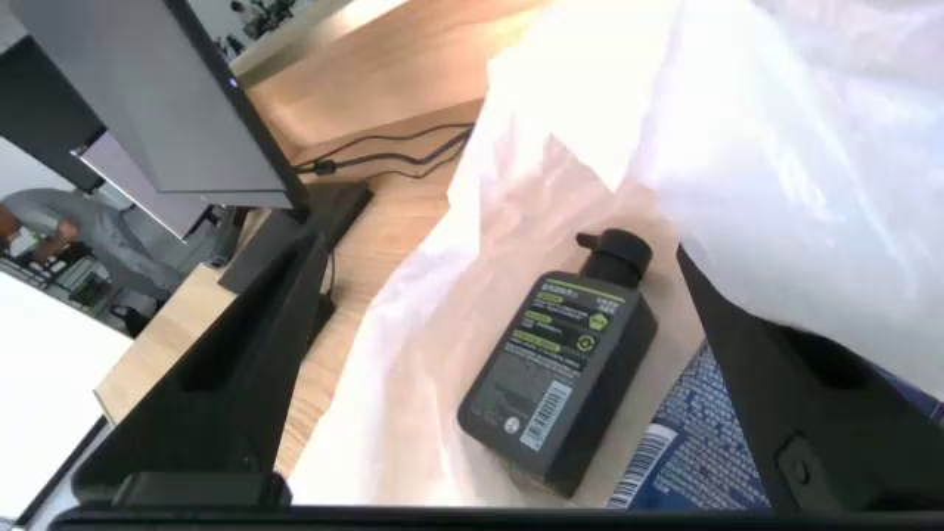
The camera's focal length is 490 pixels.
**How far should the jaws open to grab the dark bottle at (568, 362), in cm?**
7.0 centimetres

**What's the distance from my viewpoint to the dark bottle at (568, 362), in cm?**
24.1 centimetres

